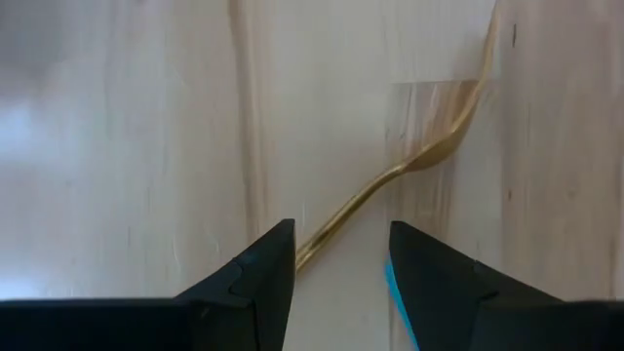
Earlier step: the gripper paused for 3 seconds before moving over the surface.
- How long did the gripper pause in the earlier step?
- It paused for 3 seconds.
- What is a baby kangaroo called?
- A joey
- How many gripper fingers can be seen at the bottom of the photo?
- There are two gripper fingers in view.
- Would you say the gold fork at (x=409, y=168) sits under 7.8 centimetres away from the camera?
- nope
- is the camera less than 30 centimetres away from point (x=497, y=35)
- yep
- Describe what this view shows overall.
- A gold-coloured utensil lies diagonally on a pale, wood-patterned surface. Two black gripper fingers reach in from the bottom edge, and part of a narrow bright blue object shows beside the right one.
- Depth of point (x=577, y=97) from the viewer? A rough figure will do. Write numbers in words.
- twelve centimetres
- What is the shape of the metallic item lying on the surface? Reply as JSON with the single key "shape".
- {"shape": "long and thin, with a wider part along it"}
